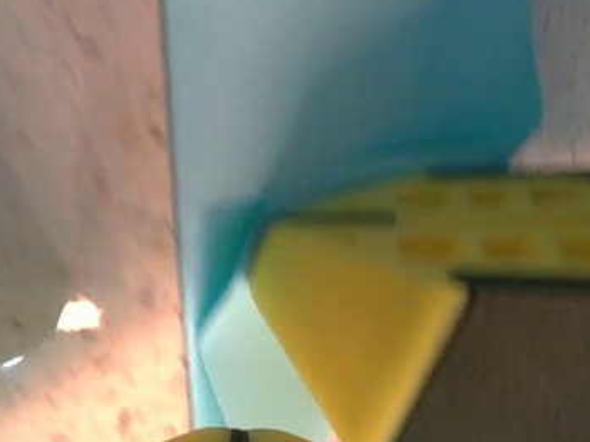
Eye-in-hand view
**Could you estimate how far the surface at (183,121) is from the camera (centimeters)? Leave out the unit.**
10.0

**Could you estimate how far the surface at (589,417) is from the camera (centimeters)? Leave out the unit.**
9.4

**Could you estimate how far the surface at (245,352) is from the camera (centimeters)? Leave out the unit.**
13.0

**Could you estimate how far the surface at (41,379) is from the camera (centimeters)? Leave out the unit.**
9.7

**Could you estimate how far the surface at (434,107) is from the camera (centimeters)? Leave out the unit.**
14.7

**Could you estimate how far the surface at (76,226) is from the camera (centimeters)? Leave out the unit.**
9.2

